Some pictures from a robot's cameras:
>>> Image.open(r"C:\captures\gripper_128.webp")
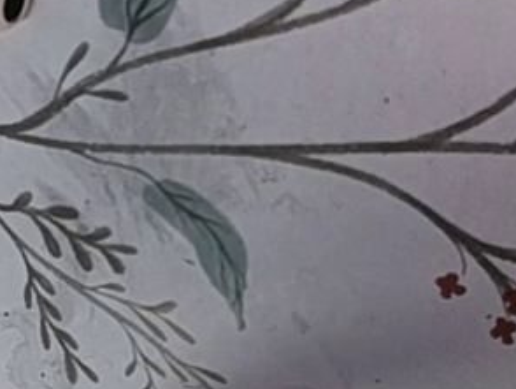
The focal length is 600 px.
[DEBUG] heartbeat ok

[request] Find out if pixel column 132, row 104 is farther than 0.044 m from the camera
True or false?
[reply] True
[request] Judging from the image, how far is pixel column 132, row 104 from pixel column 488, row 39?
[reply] Approximately 0.055 m
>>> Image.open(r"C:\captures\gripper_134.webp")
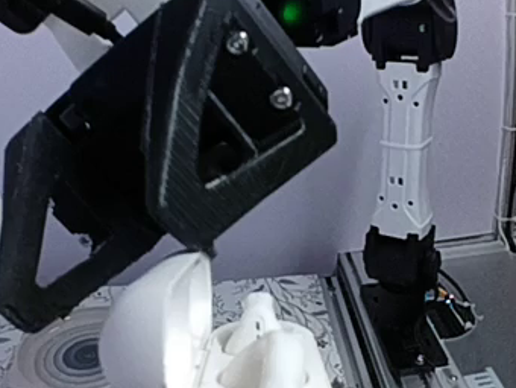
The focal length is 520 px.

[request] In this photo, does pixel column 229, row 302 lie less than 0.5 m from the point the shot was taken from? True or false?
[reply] False
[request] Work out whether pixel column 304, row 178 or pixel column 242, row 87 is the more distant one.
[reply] Pixel column 304, row 178
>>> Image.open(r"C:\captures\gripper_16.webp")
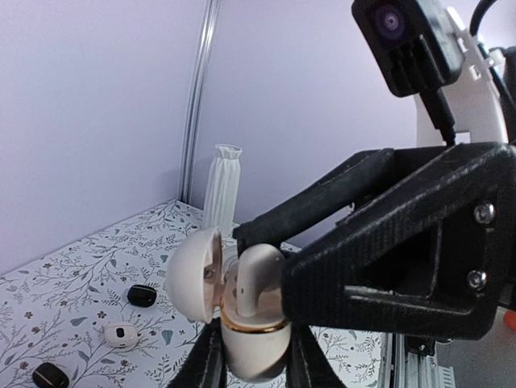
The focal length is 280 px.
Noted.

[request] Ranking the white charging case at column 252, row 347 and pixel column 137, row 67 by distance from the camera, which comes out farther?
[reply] Pixel column 137, row 67
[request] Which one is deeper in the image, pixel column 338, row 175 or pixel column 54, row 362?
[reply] Pixel column 54, row 362
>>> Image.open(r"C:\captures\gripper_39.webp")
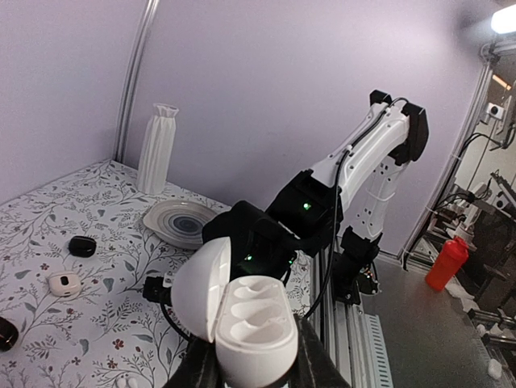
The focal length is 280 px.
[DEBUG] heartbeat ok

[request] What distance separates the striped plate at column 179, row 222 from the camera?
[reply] Approximately 0.630 m
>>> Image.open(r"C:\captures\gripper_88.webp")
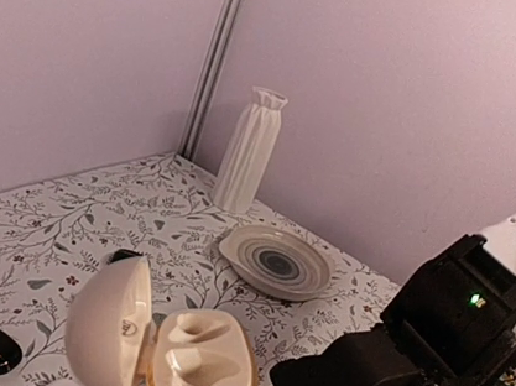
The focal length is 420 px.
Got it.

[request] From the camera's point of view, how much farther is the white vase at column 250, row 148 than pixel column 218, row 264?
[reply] Approximately 0.113 m
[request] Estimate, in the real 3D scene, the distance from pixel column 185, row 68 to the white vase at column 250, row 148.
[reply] Approximately 0.266 m
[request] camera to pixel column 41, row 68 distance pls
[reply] Approximately 0.564 m
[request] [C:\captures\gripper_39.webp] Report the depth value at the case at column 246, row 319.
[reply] Approximately 0.075 m
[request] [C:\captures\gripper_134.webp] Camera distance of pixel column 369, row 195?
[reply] Approximately 0.814 m
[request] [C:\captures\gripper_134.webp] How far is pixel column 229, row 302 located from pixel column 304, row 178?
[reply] Approximately 0.218 m
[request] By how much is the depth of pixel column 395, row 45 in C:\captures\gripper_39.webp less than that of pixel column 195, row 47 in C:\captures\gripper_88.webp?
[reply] 0.254 m
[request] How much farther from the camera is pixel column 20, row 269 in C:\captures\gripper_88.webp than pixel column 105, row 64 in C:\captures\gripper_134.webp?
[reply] 0.310 m
